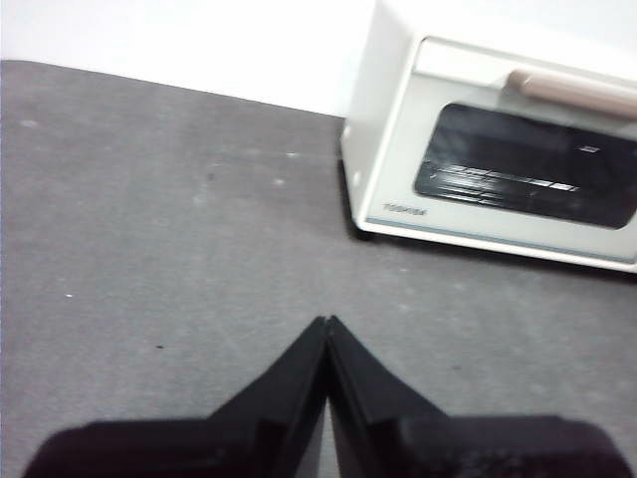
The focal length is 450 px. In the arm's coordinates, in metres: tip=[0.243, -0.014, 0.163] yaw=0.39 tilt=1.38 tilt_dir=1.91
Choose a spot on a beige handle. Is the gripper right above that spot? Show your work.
Beige handle: pixel (598, 97)
Spot straight below the gripper: below the picture
Gap right in the picture ~ 0.196 m
Gap up in the picture ~ 0.243 m
Picture right, in the arm's axes = (cos(yaw), sin(yaw)) = (cos(0.39), sin(0.39)) = (0.925, 0.380)
Picture up, in the arm's axes = (-sin(yaw), cos(yaw)) = (-0.380, 0.925)
Move = gap right * picture right + gap up * picture up = 0.196 * (0.925, 0.380) + 0.243 * (-0.380, 0.925) = (0.089, 0.299) m
Goal = tip + move = (0.243, -0.014) + (0.089, 0.299) = (0.332, 0.285) m
Distance to move = sqrt(0.089**2 + 0.299**2) = 0.312 m
Lined up (within 0.02 m)? 0.312 >= 0.02, so no
